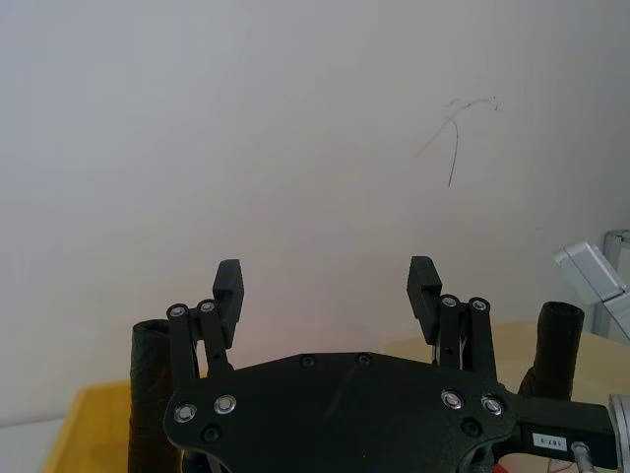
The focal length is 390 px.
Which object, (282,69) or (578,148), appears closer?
(282,69)

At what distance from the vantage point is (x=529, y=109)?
670 millimetres

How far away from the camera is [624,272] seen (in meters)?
0.743

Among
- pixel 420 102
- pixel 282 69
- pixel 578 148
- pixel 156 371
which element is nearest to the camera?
pixel 156 371

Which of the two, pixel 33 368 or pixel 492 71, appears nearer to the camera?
pixel 33 368

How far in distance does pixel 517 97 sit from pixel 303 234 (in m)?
0.442

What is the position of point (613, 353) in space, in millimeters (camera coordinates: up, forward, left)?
(-173, 575, -449)

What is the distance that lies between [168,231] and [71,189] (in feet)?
0.381

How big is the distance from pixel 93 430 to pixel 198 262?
0.703ft

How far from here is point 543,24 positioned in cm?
65.3

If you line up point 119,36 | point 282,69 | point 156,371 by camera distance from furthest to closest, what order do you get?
point 282,69
point 119,36
point 156,371

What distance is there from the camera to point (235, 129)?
50.1cm

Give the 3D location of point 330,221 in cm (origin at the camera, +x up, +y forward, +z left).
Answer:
(2.5, 57.7, -2.4)

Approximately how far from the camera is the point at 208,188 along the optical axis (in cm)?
50.0

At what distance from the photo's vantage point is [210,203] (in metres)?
0.505

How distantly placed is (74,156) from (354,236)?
38.3cm

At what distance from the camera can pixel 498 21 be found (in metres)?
0.618

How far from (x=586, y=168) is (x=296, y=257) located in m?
0.603

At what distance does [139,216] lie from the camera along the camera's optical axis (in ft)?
1.551

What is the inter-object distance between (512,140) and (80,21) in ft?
2.143

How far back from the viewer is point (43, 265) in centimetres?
43.7

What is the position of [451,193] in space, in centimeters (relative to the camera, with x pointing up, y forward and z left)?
(7.3, 64.2, -22.7)

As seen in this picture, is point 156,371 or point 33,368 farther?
point 33,368
